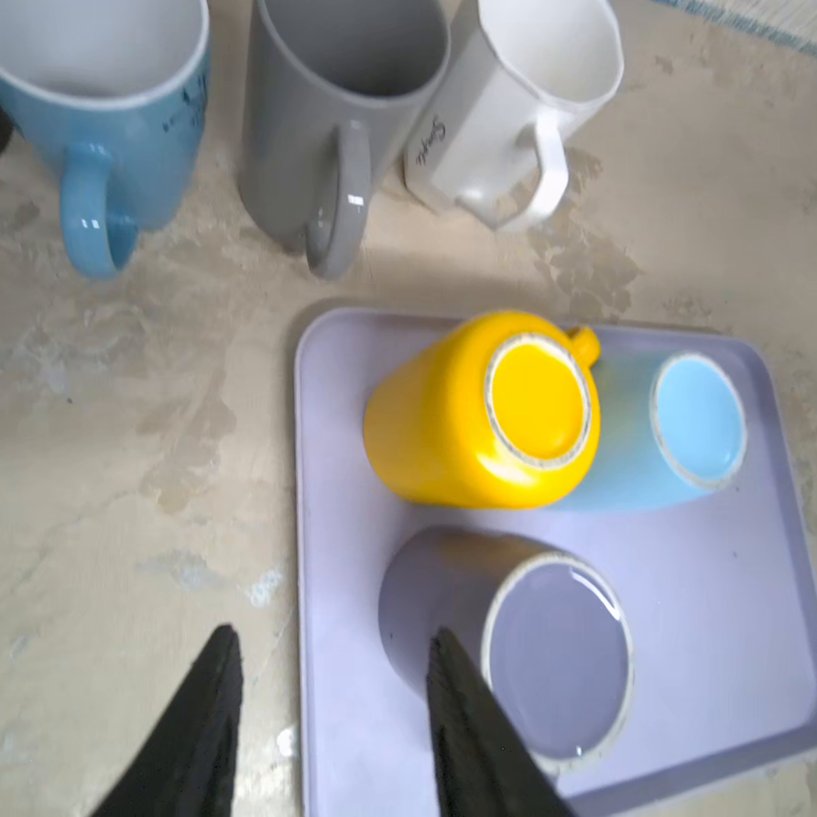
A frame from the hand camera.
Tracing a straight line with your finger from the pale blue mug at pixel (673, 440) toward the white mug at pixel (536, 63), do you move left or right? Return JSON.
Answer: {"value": "left"}
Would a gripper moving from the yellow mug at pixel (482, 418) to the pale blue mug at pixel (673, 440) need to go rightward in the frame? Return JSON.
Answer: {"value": "yes"}
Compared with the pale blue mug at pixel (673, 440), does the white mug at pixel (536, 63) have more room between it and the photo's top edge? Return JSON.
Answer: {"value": "no"}
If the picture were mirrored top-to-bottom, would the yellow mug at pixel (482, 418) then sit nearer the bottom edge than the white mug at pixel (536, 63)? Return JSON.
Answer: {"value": "no"}
